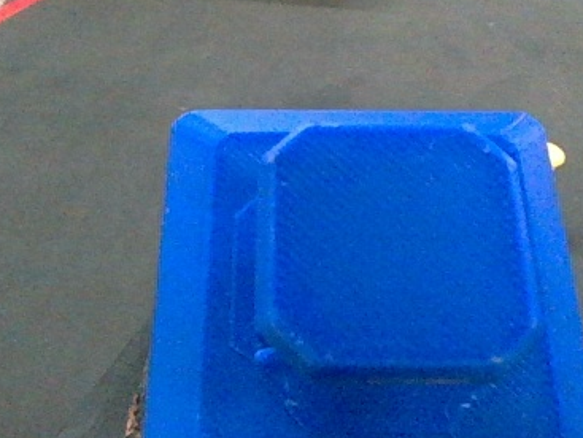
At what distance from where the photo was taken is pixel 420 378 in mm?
61

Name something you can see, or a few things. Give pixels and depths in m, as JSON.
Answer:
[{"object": "dark conveyor belt", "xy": [5, 261], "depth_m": 0.526}]

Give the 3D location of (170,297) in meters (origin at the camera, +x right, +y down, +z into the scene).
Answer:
(-0.012, 0.008, 0.067)

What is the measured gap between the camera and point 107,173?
2.109 ft

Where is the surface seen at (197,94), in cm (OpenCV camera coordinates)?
(-11.8, -15.8, 80.2)

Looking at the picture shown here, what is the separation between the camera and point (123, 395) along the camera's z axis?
71mm

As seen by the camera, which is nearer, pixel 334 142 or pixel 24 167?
pixel 334 142

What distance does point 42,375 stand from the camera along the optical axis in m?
0.434

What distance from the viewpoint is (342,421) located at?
6.4 cm

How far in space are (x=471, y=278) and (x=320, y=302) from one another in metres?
0.016

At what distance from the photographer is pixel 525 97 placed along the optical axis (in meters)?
0.841

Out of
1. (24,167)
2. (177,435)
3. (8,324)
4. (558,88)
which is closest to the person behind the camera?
(177,435)

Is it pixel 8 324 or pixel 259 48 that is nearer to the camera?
pixel 8 324

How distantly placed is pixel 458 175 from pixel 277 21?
1017 mm

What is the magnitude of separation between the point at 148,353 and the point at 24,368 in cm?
41.3

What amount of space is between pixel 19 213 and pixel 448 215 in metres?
0.575

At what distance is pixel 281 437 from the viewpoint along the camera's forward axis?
2.47 inches

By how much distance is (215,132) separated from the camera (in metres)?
0.070
